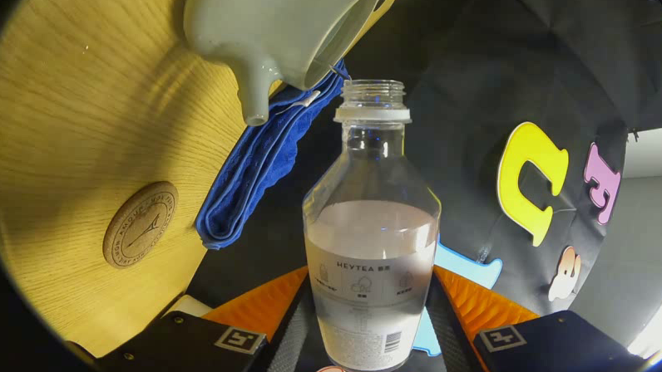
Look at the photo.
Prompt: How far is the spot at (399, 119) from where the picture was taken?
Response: approx. 95 mm

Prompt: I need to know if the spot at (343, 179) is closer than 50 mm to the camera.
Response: no

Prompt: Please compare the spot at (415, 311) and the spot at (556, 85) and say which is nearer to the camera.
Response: the spot at (415, 311)

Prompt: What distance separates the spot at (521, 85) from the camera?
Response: approx. 470 mm

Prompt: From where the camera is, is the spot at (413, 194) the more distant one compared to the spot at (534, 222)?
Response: no

